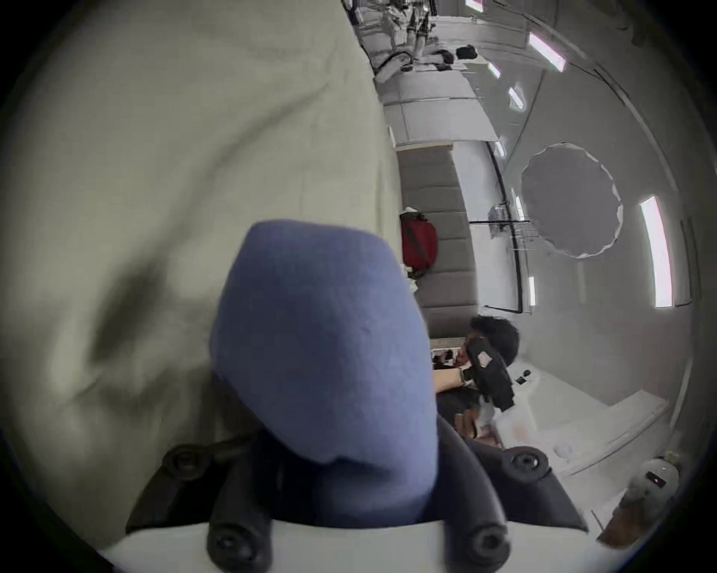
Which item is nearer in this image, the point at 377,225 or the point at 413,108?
the point at 377,225

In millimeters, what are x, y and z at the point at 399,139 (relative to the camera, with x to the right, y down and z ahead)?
(534, -1944, 2328)

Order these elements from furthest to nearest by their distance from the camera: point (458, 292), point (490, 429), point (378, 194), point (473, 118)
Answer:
point (473, 118), point (458, 292), point (378, 194), point (490, 429)

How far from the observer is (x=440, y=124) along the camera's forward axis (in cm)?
217.7

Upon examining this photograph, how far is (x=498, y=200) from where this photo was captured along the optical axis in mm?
5756

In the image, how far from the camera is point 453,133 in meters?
2.112

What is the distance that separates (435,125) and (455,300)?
263.9cm

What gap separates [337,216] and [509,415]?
0.358 meters

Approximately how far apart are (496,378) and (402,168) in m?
1.201

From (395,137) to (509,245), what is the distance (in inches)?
207.52

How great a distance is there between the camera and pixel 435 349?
0.900 meters

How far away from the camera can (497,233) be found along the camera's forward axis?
221.42 inches

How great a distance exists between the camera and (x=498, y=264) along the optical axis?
551.7 cm

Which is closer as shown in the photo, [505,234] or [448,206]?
[448,206]

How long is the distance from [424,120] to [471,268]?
2.602 m

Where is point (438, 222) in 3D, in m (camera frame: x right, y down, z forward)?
(0.410, -0.330, 1.006)

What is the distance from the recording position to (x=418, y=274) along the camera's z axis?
966 mm

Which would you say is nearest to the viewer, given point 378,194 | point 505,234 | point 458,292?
point 378,194

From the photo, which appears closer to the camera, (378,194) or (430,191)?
(378,194)

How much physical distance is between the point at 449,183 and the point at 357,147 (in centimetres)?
97.5

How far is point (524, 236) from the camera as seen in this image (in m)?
5.214

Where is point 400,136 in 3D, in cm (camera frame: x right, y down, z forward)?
(55.9, -200.8, 232.7)

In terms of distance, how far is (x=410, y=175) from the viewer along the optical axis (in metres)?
1.089
